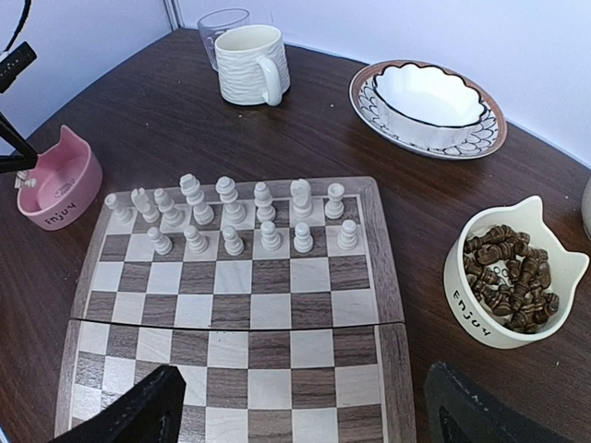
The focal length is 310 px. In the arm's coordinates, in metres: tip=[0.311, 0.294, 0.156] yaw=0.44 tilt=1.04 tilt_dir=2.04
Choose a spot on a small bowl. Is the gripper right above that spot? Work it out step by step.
Small bowl: pixel (524, 216)
Spot straight below the gripper: (314, 401)
Offset right in the picture ≈ 0.206 m
Offset up in the picture ≈ 0.134 m
Picture right, in the arm's axes = (cos(yaw), sin(yaw)) = (cos(0.44), sin(0.44)) = (0.905, 0.426)
Picture up, in the arm's axes = (-sin(yaw), cos(yaw)) = (-0.426, 0.905)
Move = offset right × picture right + offset up × picture up = 0.206 × (0.905, 0.426) + 0.134 × (-0.426, 0.905) = (0.129, 0.209) m
Target = tip + move = (0.311, 0.294) + (0.129, 0.209) = (0.440, 0.503) m
Distance to move = √(0.129² + 0.209²) = 0.246 m
Lined up (within 0.02 m)? 0.246 ≥ 0.02, so no
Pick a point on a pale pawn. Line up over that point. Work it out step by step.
Pale pawn: pixel (162, 244)
Spot straight below the gripper: (314, 401)
Offset right in the picture ≈ -0.126 m
Offset up in the picture ≈ 0.121 m
Picture right, in the arm's axes = (cos(yaw), sin(yaw)) = (cos(0.44), sin(0.44)) = (0.905, 0.426)
Picture up, in the arm's axes = (-sin(yaw), cos(yaw)) = (-0.426, 0.905)
Move = offset right × picture right + offset up × picture up = -0.126 × (0.905, 0.426) + 0.121 × (-0.426, 0.905) = (-0.166, 0.056) m
Target = tip + move = (0.311, 0.294) + (-0.166, 0.056) = (0.145, 0.350) m
Distance to move = √((-0.166)² + 0.056²) = 0.175 m
Lined up to begin with (within 0.02 m)? 0.175 ≥ 0.02, so no
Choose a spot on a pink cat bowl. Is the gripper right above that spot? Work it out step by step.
Pink cat bowl: pixel (66, 173)
Spot straight below the gripper: (314, 401)
Offset right in the picture ≈ -0.333 m
Offset up in the picture ≈ 0.250 m
Picture right, in the arm's axes = (cos(yaw), sin(yaw)) = (cos(0.44), sin(0.44)) = (0.905, 0.426)
Picture up, in the arm's axes = (-sin(yaw), cos(yaw)) = (-0.426, 0.905)
Move = offset right × picture right + offset up × picture up = -0.333 × (0.905, 0.426) + 0.250 × (-0.426, 0.905) = (-0.408, 0.084) m
Target = tip + move = (0.311, 0.294) + (-0.408, 0.084) = (-0.097, 0.378) m
Distance to move = √((-0.408)² + 0.084²) = 0.417 m
Lined up (within 0.02 m)? 0.417 ≥ 0.02, so no
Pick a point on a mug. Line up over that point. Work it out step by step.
Mug: pixel (253, 73)
Spot straight below the gripper: (314, 401)
Offset right in the picture ≈ -0.063 m
Offset up in the picture ≈ 0.354 m
Picture right, in the arm's axes = (cos(yaw), sin(yaw)) = (cos(0.44), sin(0.44)) = (0.905, 0.426)
Picture up, in the arm's axes = (-sin(yaw), cos(yaw)) = (-0.426, 0.905)
Move = offset right × picture right + offset up × picture up = -0.063 × (0.905, 0.426) + 0.354 × (-0.426, 0.905) = (-0.208, 0.294) m
Target = tip + move = (0.311, 0.294) + (-0.208, 0.294) = (0.103, 0.588) m
Distance to move = √((-0.208)² + 0.294²) = 0.360 m
Lined up to begin with (within 0.02 m)? 0.360 ≥ 0.02, so no
